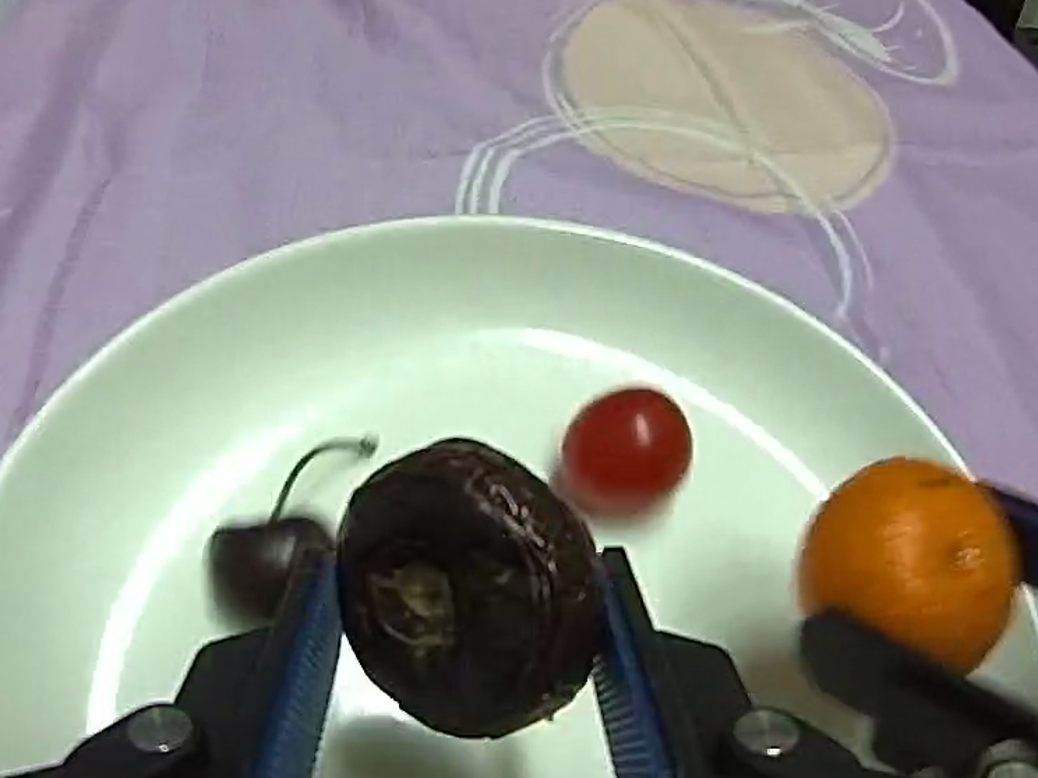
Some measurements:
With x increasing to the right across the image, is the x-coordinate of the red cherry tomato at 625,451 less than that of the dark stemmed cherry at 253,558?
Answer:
no
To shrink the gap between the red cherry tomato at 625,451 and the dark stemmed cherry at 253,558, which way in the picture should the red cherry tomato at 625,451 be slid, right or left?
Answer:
left
